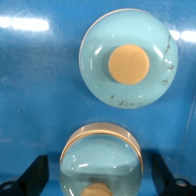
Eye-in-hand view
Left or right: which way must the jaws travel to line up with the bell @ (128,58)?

For the bell @ (128,58), it's right.

